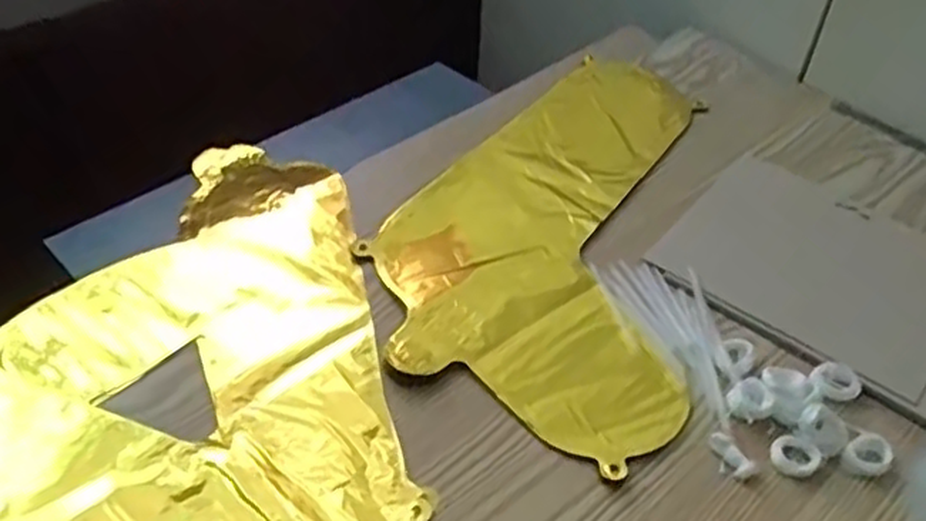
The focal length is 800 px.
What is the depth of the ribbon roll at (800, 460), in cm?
44.8
